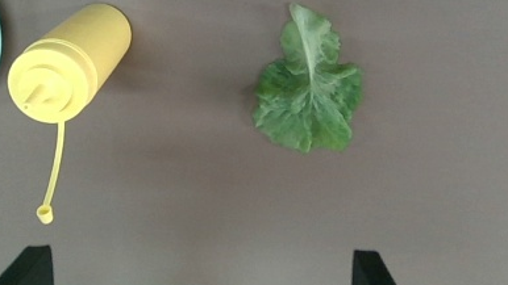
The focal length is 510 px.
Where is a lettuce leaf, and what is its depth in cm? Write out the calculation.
Location: (308, 87)
Edges: (291, 149), (332, 27)
Size in the image = √((332 - 291)² + (149 - 27)²) = 129 px
True size ≈ 14.7 cm
Distance = focal length · true size / size in the image = 510 · 14.7 / 129 = 58.1 cm
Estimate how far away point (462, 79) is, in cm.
55.4
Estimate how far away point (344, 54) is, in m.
0.548
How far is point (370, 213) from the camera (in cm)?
61.5
